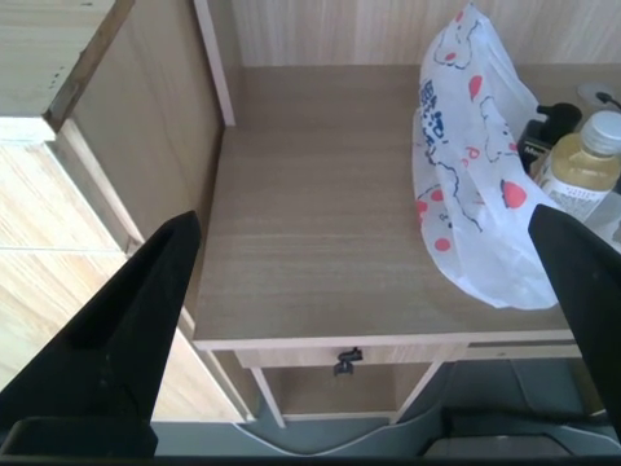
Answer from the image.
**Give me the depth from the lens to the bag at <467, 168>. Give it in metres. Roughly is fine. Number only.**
0.44

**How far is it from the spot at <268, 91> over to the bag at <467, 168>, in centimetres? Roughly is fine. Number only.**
35

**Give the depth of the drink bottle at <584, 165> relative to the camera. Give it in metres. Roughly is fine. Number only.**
0.39

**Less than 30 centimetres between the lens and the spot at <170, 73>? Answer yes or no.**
No

